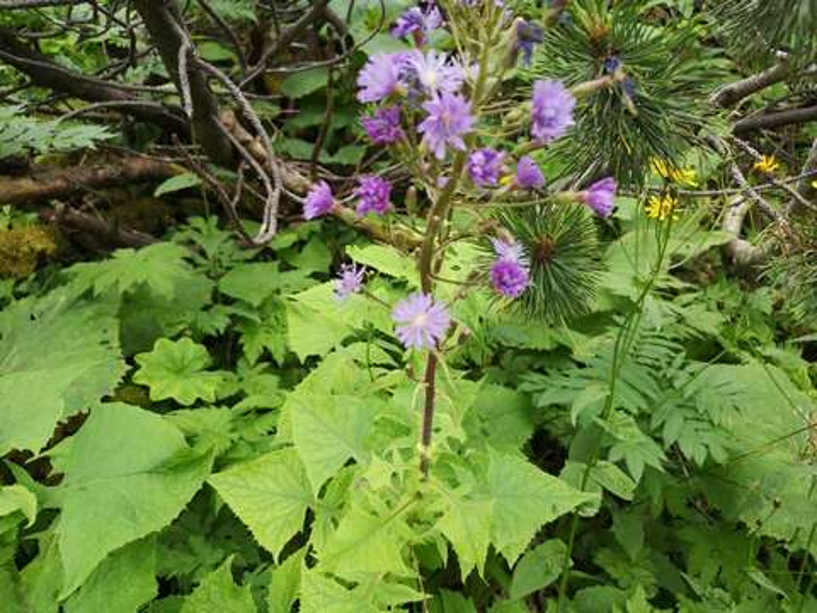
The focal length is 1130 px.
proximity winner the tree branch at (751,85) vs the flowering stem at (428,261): The flowering stem
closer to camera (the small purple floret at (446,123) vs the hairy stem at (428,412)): The small purple floret
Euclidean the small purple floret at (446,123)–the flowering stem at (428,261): 7.9 centimeters
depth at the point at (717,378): 72.0 centimeters
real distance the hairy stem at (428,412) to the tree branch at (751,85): 30.7 centimeters
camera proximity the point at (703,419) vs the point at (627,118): The point at (627,118)
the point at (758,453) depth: 73.2 centimeters
